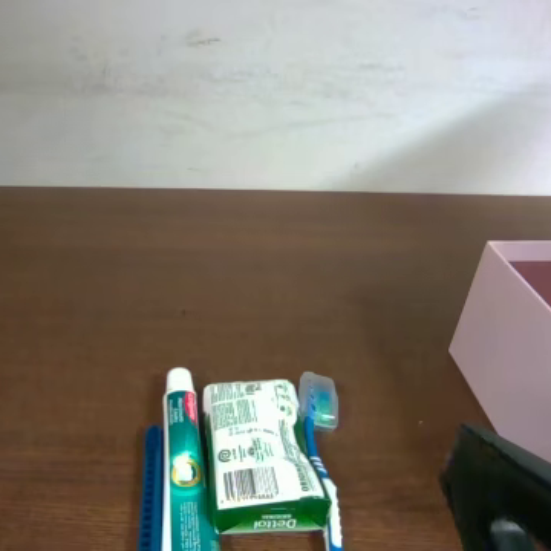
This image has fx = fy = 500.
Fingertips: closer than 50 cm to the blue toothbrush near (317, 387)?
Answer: Yep
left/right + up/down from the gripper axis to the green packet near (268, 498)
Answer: 2.8 cm to the right, then 12.4 cm down
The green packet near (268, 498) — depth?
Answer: About 23.4 cm
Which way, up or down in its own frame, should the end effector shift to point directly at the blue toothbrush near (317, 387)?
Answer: Down
